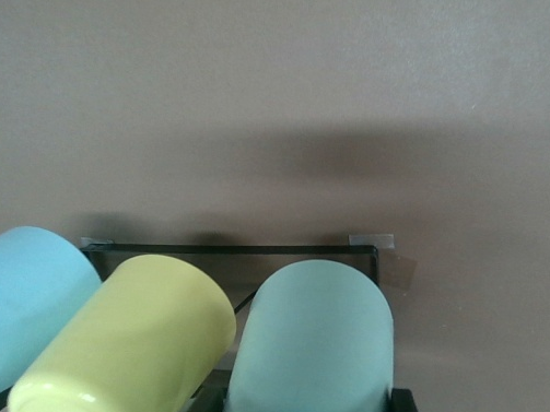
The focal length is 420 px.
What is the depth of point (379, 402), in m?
0.141
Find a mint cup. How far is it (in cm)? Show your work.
Position in the image: (306, 353)
Edges: (228, 386), (390, 391)
Size in the image = √((390 − 228)² + (391 − 386)²) = 162 px
True size ≈ 5.6 cm
Depth = focal length × true size ÷ size in the image = 420 × 5.6 ÷ 162 = 14.5 cm
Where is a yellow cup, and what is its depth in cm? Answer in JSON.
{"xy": [120, 357], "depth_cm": 17.2}
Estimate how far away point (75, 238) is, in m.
0.321
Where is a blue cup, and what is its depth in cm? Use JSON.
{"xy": [23, 304], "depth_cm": 20.0}
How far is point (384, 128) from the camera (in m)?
0.258
